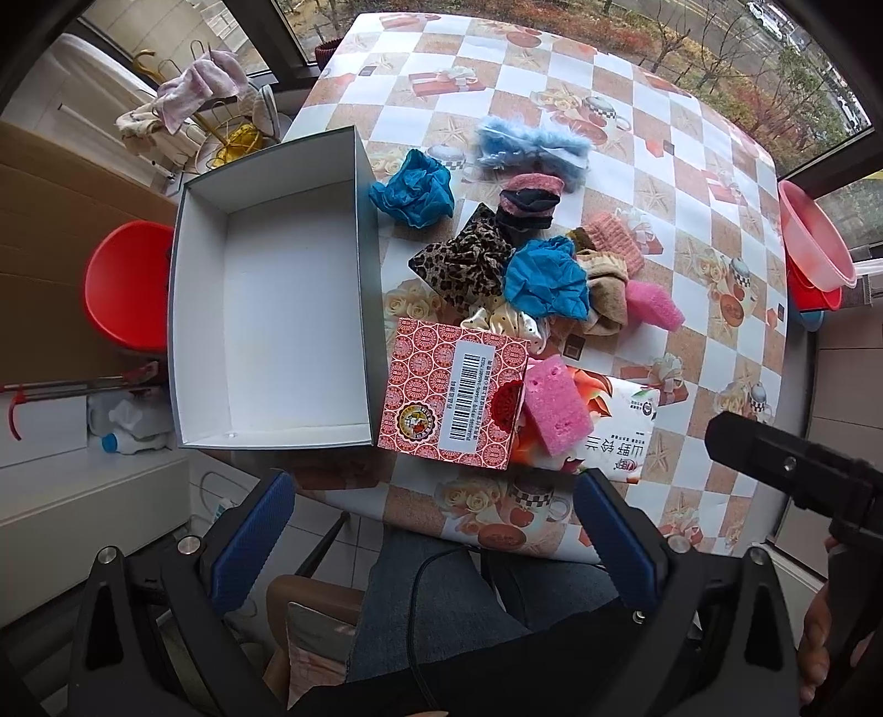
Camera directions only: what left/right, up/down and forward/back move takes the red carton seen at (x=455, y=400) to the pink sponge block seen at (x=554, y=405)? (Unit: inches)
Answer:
Right: 3.2in; down: 0.4in; forward: 2.4in
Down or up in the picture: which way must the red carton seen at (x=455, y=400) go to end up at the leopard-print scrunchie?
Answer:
Up
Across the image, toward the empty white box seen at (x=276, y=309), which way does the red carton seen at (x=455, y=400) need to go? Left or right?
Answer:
Left
